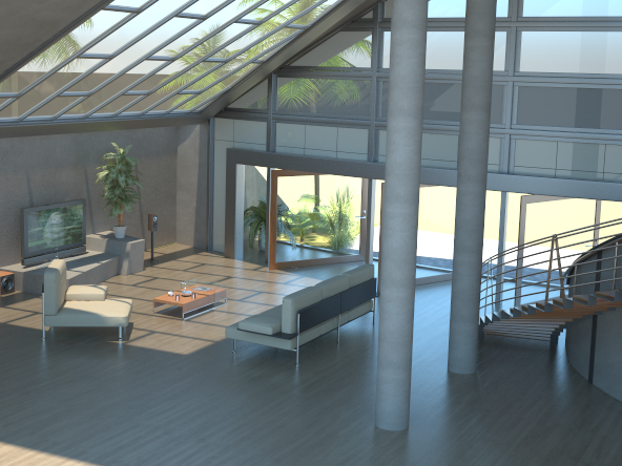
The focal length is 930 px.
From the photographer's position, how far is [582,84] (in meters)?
15.1

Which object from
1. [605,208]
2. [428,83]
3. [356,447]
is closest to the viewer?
[356,447]

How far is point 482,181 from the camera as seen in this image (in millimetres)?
12031

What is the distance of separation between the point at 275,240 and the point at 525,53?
19.6 ft

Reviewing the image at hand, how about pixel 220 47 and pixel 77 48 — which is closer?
pixel 77 48

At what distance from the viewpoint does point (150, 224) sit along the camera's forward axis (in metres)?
18.5

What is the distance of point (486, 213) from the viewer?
2649cm

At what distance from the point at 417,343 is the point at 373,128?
15.8 ft

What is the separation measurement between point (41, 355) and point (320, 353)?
383 centimetres

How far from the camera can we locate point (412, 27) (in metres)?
9.65

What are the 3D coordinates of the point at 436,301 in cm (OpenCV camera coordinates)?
(216, 118, 1624)

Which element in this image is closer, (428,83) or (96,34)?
(96,34)

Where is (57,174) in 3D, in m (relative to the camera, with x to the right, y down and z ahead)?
(-4.72, -1.08, 17.14)

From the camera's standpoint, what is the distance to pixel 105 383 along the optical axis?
11.6 meters

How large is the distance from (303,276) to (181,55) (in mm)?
5197

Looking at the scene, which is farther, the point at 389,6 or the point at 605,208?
the point at 605,208

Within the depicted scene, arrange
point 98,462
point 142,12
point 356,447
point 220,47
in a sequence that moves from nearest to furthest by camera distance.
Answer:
point 98,462
point 356,447
point 142,12
point 220,47

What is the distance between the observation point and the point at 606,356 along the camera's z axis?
11.9 meters

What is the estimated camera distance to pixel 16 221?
16.4 meters

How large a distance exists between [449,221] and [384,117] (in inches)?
95.1

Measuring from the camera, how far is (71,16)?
11.5m

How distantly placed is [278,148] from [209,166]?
2.00 m

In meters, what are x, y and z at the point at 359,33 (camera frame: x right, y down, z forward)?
(0.90, -3.67, 16.98)
